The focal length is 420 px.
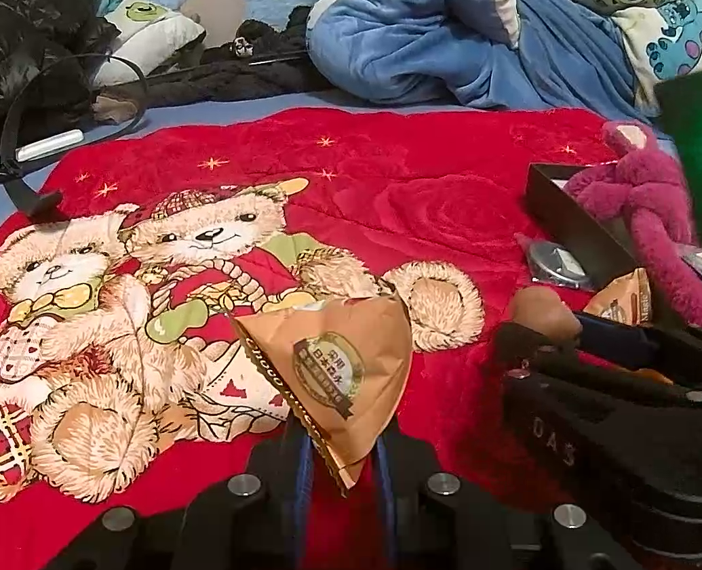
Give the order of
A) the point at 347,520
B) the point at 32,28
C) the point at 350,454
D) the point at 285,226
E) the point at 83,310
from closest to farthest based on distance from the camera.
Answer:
the point at 350,454 < the point at 347,520 < the point at 83,310 < the point at 285,226 < the point at 32,28

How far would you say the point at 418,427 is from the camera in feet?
0.566

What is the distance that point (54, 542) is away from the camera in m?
0.108

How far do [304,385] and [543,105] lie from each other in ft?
2.506

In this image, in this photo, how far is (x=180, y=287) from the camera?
245mm

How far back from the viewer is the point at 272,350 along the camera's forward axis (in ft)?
0.320

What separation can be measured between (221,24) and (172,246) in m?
0.959

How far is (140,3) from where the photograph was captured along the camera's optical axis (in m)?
0.781

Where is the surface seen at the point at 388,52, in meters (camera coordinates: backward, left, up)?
(-0.614, -0.064, 0.388)

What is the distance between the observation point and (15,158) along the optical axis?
18.55 inches

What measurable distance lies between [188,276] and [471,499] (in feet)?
0.754

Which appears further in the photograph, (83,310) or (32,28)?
(32,28)

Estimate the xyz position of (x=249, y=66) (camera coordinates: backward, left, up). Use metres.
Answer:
(-0.750, 0.204, 0.451)

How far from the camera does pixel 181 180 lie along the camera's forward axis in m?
0.379

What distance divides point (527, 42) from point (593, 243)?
64.3 centimetres

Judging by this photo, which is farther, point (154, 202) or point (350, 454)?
point (154, 202)

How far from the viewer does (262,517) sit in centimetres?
6.7

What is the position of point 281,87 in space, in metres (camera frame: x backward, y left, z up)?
(-0.750, 0.135, 0.394)

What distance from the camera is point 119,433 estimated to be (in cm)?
15.7

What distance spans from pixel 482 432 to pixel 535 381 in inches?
2.57

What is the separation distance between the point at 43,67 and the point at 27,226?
42.1 centimetres

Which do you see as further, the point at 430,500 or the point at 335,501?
the point at 335,501

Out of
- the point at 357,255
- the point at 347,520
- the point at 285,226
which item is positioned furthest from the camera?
the point at 285,226
